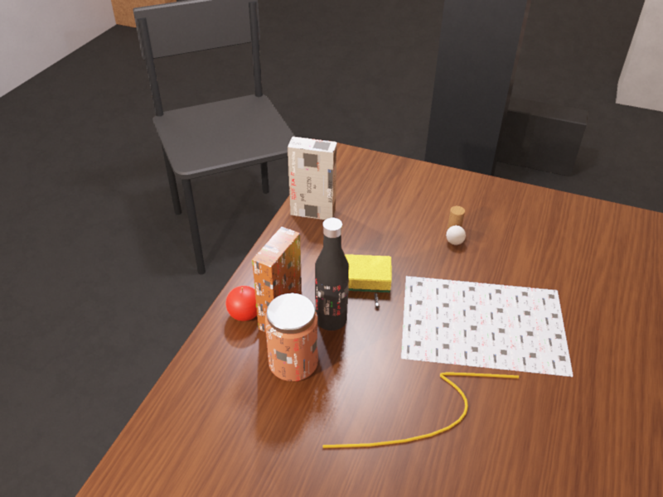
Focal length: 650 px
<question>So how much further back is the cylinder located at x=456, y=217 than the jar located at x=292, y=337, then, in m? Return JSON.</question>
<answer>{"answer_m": 0.34}</answer>
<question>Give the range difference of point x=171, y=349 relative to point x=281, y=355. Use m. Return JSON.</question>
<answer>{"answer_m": 1.09}</answer>
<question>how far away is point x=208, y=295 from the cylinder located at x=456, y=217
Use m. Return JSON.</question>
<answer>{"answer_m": 1.22}</answer>
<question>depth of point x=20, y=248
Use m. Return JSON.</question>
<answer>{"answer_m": 2.52}</answer>
